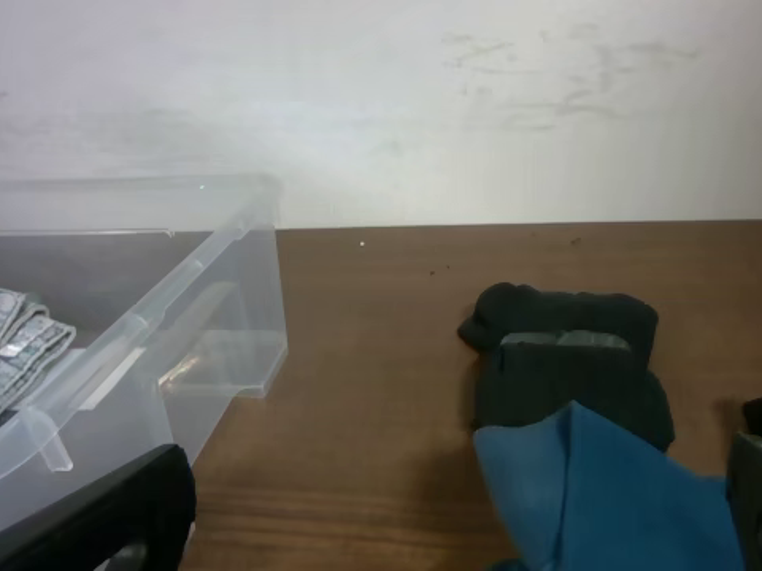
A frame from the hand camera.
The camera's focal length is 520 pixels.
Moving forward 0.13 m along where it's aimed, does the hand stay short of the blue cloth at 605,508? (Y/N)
N
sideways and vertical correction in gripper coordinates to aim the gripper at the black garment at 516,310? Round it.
Shift 0.06 m right and 0.11 m down.
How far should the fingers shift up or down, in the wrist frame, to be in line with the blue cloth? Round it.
0.09 m down relative to the gripper axis.
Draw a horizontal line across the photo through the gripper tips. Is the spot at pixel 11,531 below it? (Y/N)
Y.
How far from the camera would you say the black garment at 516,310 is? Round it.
The depth is 0.40 m.
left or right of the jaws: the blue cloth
For the blue cloth, it's right.
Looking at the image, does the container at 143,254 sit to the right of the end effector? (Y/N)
N
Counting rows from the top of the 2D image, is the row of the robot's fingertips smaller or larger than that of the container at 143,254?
The row number is larger for the robot's fingertips.
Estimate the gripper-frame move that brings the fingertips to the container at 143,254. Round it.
It's 0.24 m left, 0.08 m down and 0.31 m forward.
